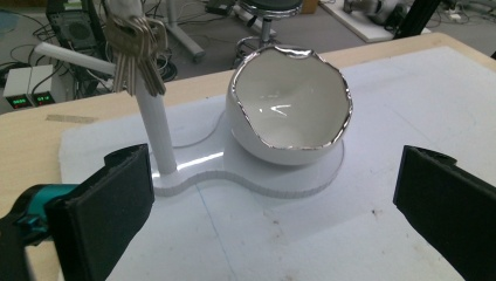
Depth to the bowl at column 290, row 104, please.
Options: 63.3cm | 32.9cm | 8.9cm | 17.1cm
32.9cm
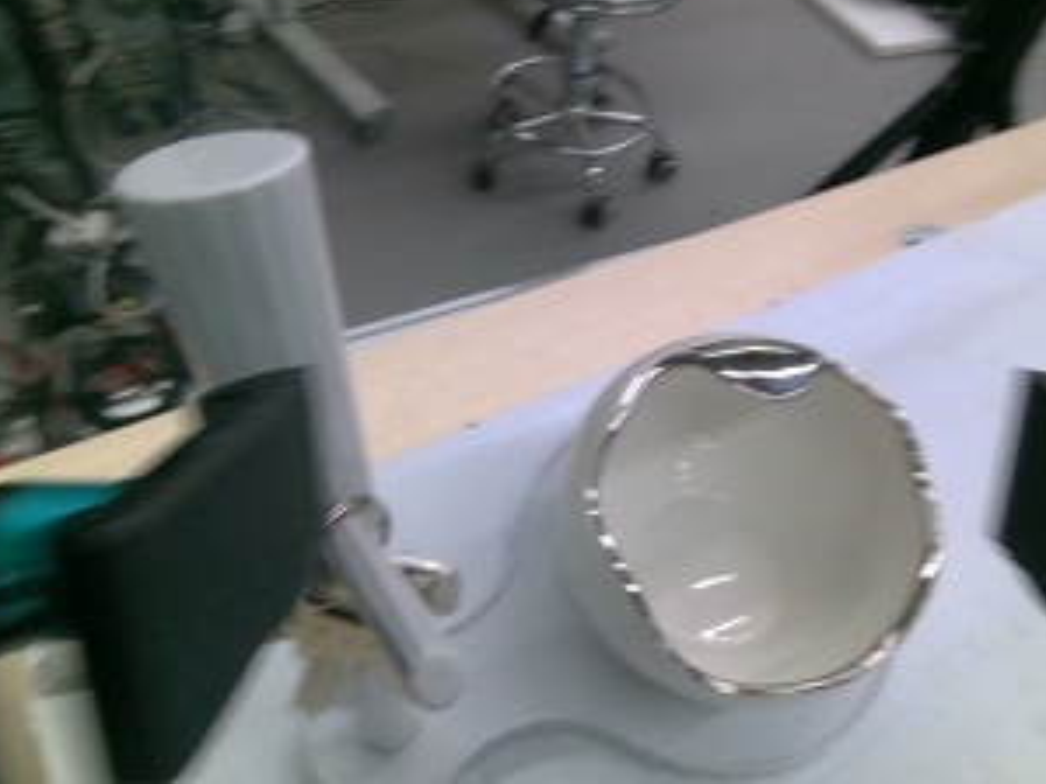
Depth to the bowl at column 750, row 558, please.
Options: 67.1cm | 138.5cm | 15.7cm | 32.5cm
32.5cm
